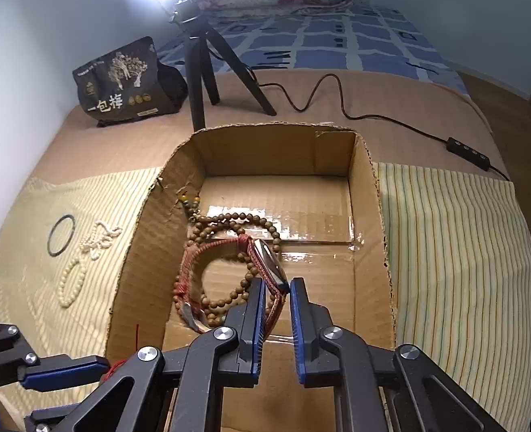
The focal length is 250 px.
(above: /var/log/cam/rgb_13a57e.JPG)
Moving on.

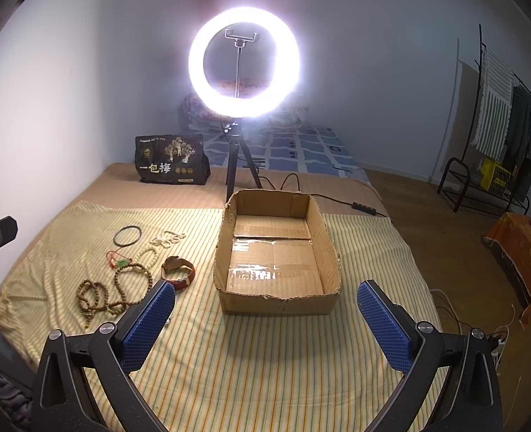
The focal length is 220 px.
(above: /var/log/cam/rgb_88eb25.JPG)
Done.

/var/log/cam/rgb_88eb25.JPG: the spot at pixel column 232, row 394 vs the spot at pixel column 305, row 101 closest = spot at pixel column 232, row 394
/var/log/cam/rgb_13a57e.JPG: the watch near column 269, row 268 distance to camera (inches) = 4.8
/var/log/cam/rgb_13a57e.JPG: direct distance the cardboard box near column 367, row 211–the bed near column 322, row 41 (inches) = 22.8
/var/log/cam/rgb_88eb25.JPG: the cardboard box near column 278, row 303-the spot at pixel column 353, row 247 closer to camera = cardboard box near column 278, row 303
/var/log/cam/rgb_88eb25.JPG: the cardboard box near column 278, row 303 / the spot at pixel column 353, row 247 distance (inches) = 9.1
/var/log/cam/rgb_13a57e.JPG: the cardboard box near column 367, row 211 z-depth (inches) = 6.9
